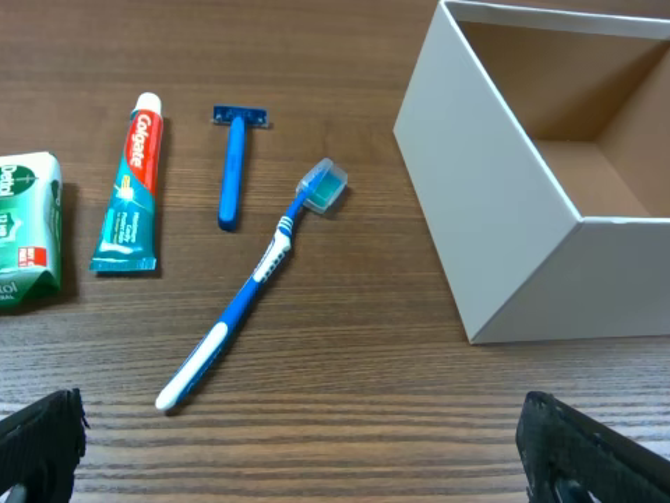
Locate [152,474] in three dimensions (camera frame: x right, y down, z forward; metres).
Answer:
(-0.078, 0.095, 0.187)

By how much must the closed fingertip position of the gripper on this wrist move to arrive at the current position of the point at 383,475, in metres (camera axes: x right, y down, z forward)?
(0.029, 0.067, 0.111)

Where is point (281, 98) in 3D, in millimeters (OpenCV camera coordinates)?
(-45, -125, 369)

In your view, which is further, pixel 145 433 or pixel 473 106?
pixel 473 106

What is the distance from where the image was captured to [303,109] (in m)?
0.365

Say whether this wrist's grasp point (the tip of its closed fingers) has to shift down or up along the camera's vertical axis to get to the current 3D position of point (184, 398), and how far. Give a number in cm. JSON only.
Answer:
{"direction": "down", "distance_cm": 3.5}

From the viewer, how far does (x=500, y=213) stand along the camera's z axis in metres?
0.227

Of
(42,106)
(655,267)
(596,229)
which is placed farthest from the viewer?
(42,106)

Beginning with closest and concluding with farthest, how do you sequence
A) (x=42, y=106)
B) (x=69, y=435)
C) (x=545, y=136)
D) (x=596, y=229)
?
(x=69, y=435) → (x=596, y=229) → (x=42, y=106) → (x=545, y=136)

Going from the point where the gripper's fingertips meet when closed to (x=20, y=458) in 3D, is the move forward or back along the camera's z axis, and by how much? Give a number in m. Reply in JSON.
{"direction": "back", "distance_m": 0.024}

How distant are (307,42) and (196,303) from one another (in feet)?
0.991

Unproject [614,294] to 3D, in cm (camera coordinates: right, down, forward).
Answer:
(14.0, 2.1, 23.5)

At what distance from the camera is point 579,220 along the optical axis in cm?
18.0

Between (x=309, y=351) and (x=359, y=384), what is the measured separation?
0.030 meters

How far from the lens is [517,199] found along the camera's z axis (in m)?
0.213

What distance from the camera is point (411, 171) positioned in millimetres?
332

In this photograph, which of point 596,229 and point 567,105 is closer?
point 596,229

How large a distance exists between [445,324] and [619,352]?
104 millimetres

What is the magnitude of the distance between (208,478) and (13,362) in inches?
4.25

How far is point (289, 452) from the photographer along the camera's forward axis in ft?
0.668

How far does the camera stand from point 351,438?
213mm

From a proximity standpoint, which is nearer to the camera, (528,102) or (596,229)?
(596,229)

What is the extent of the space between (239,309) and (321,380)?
2.17 inches

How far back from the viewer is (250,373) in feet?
0.730

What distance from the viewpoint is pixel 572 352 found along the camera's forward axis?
26.6 centimetres

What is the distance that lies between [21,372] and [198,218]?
0.124m

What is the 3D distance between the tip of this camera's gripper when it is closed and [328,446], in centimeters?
12.7
